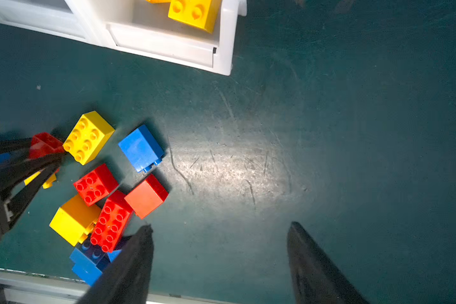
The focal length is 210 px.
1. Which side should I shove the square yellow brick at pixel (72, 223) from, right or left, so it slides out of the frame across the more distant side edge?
Left.
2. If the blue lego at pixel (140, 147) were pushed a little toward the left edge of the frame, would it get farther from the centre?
Yes.
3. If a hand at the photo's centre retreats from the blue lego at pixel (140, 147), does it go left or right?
Right.
